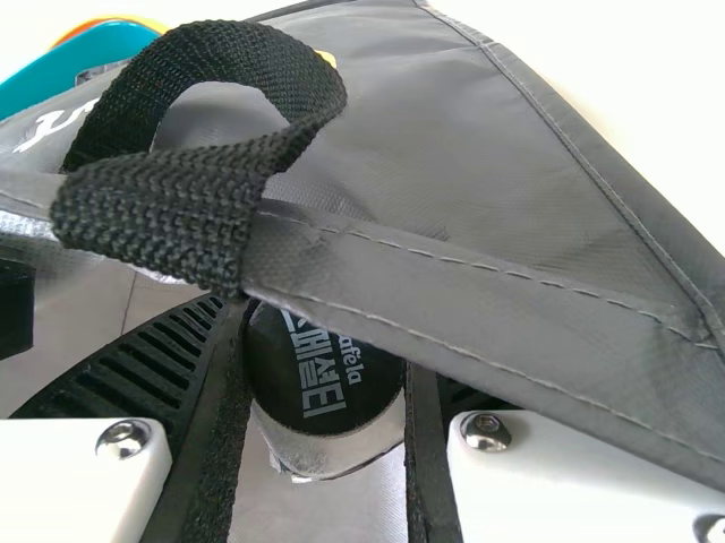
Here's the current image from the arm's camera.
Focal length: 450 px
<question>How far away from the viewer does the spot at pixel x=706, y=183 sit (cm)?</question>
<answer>Close to 28.7 cm.</answer>
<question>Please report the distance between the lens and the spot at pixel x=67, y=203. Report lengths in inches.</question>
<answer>2.6 in from the camera.</answer>
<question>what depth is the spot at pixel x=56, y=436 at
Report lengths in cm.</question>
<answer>About 6.3 cm.</answer>
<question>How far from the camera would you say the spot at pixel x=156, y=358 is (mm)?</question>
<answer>The camera is 88 mm from the spot at pixel x=156, y=358.</answer>
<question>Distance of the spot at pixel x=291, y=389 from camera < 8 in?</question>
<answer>Yes</answer>
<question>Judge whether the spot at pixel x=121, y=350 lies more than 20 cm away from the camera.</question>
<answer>No</answer>
